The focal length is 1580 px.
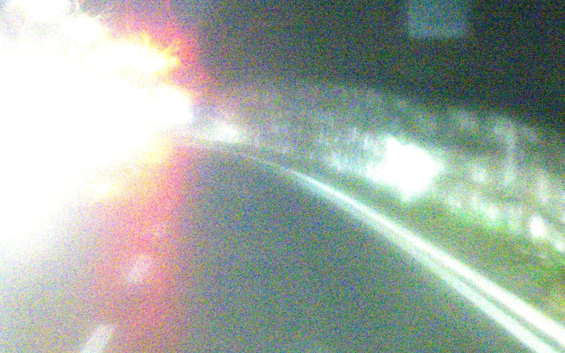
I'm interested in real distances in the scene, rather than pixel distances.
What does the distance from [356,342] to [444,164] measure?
14.8 meters

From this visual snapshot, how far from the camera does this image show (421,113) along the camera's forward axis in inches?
996

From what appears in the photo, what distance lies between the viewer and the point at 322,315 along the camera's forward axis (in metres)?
12.0

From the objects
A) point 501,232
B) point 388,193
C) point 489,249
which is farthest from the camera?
point 388,193

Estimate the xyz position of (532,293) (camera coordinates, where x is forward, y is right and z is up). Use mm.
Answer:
(12931, 2048, -949)

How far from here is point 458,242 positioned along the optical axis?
17.7 meters

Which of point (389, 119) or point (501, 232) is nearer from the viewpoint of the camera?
point (501, 232)

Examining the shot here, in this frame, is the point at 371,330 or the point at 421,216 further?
the point at 421,216

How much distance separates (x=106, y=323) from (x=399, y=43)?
44.3 meters

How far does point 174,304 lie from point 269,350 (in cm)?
270

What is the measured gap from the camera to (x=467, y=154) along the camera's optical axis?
82.7 ft

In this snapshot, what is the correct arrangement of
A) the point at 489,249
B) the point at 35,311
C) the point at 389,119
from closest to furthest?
1. the point at 35,311
2. the point at 489,249
3. the point at 389,119

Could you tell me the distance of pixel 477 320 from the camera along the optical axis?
12.2 m

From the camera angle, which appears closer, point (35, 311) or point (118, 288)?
point (35, 311)

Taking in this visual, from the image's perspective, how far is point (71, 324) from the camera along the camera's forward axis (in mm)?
11601

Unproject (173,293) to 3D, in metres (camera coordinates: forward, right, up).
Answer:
(13.82, -0.94, -1.01)

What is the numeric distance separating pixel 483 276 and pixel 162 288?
2898mm

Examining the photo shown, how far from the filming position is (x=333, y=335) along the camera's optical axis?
1086 cm

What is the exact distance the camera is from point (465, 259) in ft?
52.6

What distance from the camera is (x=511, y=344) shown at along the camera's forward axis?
10.5 m

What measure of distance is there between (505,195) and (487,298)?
275 inches

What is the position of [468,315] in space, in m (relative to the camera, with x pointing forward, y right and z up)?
(12.16, 1.43, -1.06)

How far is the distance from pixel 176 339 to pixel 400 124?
591 inches
